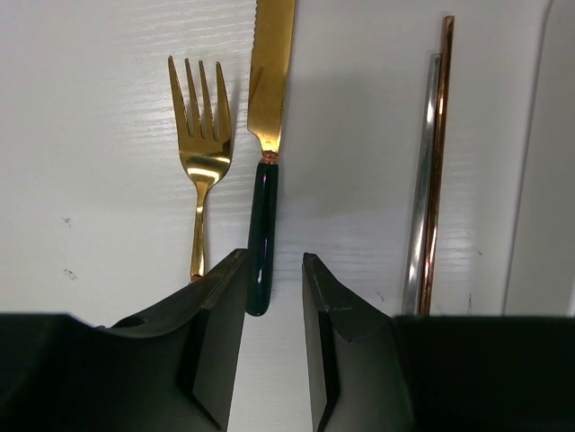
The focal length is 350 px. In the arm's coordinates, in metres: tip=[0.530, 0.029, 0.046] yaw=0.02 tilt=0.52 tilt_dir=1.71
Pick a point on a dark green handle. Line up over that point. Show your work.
Dark green handle: pixel (262, 222)
Going straight down, the gripper lands at: (278, 238)
Offset right in the picture ≈ -0.007 m
Offset up in the picture ≈ 0.009 m
Picture right, in the arm's axes = (cos(yaw), sin(yaw)) = (cos(0.02), sin(0.02)) = (1.000, 0.020)
Picture up, in the arm's axes = (-sin(yaw), cos(yaw)) = (-0.020, 1.000)
Move = offset right × picture right + offset up × picture up = -0.007 × (1.000, 0.020) + 0.009 × (-0.020, 1.000) = (-0.007, 0.009) m
Goal = tip + move = (0.530, 0.029) + (-0.007, 0.009) = (0.523, 0.038) m
Distance to move = √((-0.007)² + 0.009²) = 0.011 m
Already lined up (within 0.02 m)? 0.011 < 0.02, so yes
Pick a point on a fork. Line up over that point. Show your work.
Fork: pixel (207, 148)
Going straight down, the gripper lands at: (278, 238)
Offset right in the picture ≈ -0.031 m
Offset up in the picture ≈ 0.042 m
Picture right, in the arm's axes = (cos(yaw), sin(yaw)) = (cos(0.02), sin(0.02)) = (1.000, 0.020)
Picture up, in the arm's axes = (-sin(yaw), cos(yaw)) = (-0.020, 1.000)
Move = offset right × picture right + offset up × picture up = -0.031 × (1.000, 0.020) + 0.042 × (-0.020, 1.000) = (-0.032, 0.041) m
Goal = tip + move = (0.530, 0.029) + (-0.032, 0.041) = (0.498, 0.070) m
Distance to move = √((-0.032)² + 0.041²) = 0.052 m
Already lined up (within 0.02 m)? 0.052 ≥ 0.02, so no
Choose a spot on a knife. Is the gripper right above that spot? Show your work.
Knife: pixel (274, 13)
Going straight down, the gripper lands at: (278, 238)
Offset right in the picture ≈ -0.001 m
Offset up in the picture ≈ 0.094 m
Picture right, in the arm's axes = (cos(yaw), sin(yaw)) = (cos(0.02), sin(0.02)) = (1.000, 0.020)
Picture up, in the arm's axes = (-sin(yaw), cos(yaw)) = (-0.020, 1.000)
Move = offset right × picture right + offset up × picture up = -0.001 × (1.000, 0.020) + 0.094 × (-0.020, 1.000) = (-0.003, 0.094) m
Goal = tip + move = (0.530, 0.029) + (-0.003, 0.094) = (0.527, 0.123) m
Distance to move = √((-0.003)² + 0.094²) = 0.094 m
Lined up (within 0.02 m)? 0.094 ≥ 0.02, so no
